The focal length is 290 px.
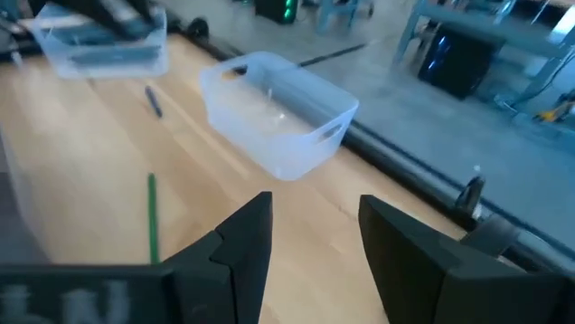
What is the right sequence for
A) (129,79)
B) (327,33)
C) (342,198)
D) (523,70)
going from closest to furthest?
(342,198) → (129,79) → (523,70) → (327,33)

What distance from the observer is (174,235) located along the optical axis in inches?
11.90

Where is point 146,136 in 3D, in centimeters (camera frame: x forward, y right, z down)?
(41.0, -19.7, -3.6)

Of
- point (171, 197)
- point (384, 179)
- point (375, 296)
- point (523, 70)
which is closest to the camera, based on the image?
point (375, 296)

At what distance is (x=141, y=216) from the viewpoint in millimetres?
313

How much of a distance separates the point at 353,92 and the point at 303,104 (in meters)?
2.008

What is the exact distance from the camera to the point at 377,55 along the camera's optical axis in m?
3.005

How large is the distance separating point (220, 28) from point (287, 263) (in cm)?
313.7

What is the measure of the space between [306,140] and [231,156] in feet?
0.399

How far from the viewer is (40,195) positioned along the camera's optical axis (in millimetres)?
317

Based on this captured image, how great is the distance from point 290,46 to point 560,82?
247.7 cm

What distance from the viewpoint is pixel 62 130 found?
395 mm

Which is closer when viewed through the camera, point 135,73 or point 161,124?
point 161,124

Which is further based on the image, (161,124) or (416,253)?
(161,124)

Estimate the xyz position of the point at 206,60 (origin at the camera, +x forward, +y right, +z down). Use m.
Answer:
(0.601, -0.166, -0.209)

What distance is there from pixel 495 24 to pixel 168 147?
9.761 feet

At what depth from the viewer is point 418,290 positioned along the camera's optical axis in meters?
0.067

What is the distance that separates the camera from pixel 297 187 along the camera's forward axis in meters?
0.374

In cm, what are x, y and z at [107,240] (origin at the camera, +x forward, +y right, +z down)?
(28.9, -17.9, 7.8)

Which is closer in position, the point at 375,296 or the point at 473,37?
the point at 375,296

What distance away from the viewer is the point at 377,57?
116.69 inches

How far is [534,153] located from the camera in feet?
6.745

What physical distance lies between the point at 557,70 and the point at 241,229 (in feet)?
10.615
